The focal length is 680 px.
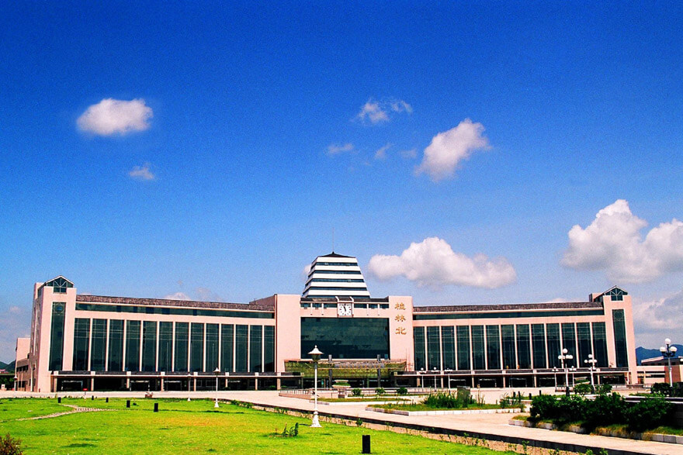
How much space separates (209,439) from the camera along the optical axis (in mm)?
26938

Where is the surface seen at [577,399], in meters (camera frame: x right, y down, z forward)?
(10.63, 7.75, 30.47)

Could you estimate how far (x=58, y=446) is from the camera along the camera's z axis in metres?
23.9

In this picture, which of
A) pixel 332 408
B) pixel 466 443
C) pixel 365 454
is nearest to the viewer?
pixel 365 454

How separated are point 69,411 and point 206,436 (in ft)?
69.0

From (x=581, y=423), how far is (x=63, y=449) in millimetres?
20737

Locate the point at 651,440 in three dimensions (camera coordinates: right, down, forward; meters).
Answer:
(11.80, 8.12, 25.78)

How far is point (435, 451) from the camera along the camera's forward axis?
79.5 feet

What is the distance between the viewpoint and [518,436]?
26547 mm

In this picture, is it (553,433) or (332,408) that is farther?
(332,408)

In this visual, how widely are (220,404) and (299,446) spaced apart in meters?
35.9

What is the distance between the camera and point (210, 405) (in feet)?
184

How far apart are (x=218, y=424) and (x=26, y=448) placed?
42.3 ft

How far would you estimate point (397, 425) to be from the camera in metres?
34.2

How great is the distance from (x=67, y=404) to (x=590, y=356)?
54847mm

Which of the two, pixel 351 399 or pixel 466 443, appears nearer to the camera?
pixel 466 443

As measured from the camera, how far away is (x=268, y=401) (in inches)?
2466

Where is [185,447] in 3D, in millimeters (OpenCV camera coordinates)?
(-5556, 7870, 24188)

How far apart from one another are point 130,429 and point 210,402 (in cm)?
3139

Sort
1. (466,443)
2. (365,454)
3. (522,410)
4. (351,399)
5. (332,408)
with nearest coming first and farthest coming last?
(365,454) → (466,443) → (522,410) → (332,408) → (351,399)

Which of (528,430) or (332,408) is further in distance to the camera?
(332,408)

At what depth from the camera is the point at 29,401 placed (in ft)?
198

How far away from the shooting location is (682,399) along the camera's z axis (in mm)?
26344
